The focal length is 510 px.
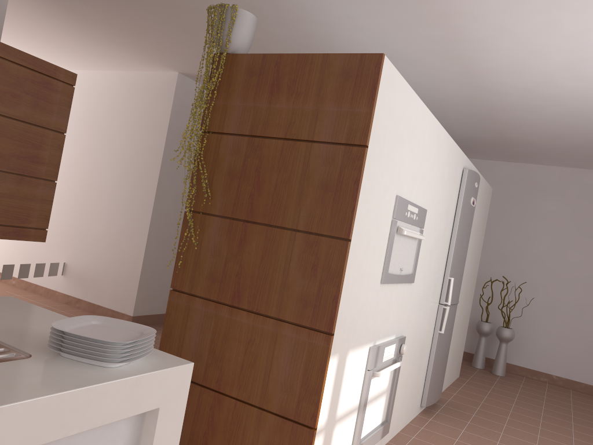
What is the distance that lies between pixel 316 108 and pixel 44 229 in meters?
2.33

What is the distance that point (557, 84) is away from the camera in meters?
3.49

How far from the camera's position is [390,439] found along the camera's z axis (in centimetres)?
325

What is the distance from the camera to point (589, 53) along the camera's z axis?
2939 millimetres

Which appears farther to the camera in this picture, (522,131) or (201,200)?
(522,131)

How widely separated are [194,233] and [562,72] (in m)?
2.53

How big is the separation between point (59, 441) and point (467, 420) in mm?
3538

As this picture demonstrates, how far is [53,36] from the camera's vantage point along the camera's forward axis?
4558mm

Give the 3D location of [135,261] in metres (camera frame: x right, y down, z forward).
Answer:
(-1.56, 0.38, 5.00)

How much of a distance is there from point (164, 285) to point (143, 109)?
5.86 feet

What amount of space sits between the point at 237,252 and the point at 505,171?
493 cm

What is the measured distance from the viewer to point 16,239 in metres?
3.40

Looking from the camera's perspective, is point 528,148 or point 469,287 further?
point 528,148

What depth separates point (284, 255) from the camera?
228 centimetres

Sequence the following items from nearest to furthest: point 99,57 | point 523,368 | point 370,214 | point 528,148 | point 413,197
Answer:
point 370,214
point 413,197
point 99,57
point 528,148
point 523,368

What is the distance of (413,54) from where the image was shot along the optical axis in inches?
135

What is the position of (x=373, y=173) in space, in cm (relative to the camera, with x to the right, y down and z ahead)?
(34, -22, 228)

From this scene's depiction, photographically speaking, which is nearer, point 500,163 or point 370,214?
point 370,214

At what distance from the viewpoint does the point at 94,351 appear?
1.23 metres

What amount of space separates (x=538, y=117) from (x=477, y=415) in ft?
8.22

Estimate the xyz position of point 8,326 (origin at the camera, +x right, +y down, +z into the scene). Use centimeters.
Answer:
(-79, 29, 141)

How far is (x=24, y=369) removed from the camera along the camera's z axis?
1.11 m

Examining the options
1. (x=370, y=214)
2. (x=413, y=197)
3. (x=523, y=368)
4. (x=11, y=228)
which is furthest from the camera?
(x=523, y=368)
